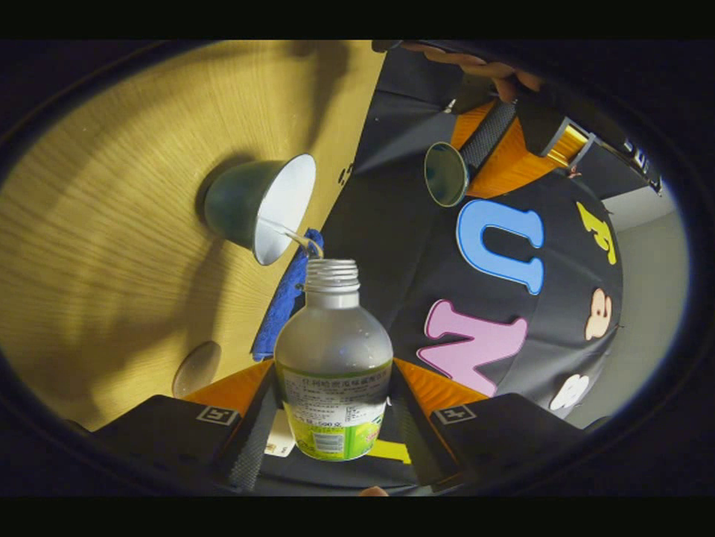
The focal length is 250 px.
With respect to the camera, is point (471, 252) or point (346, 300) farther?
point (471, 252)

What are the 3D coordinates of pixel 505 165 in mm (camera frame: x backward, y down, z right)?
(-99, -64, 83)

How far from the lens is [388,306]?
1.779 ft

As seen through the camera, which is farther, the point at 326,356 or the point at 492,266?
the point at 492,266

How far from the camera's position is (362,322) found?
0.115 meters

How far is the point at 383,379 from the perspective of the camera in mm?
112

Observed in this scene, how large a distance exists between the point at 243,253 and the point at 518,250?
629 mm

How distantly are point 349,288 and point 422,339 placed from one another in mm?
466

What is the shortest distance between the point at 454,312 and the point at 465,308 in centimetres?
3.1

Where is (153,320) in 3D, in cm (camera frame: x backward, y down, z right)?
(-10.0, 3.6, -12.4)

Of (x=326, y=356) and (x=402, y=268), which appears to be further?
(x=402, y=268)

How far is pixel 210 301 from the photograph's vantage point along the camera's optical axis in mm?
175

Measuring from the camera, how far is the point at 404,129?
21.70 inches

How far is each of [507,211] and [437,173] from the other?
53.2cm

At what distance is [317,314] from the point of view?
0.113m

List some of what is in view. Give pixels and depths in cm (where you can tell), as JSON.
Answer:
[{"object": "wooden table", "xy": [100, 223]}, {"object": "round clear coaster", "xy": [196, 368]}, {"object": "dark green teacup", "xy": [261, 209]}, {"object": "lid", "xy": [446, 174], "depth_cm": 14.1}, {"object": "clear water bottle", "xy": [333, 351]}]

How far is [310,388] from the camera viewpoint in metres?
0.101

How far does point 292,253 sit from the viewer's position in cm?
40.2
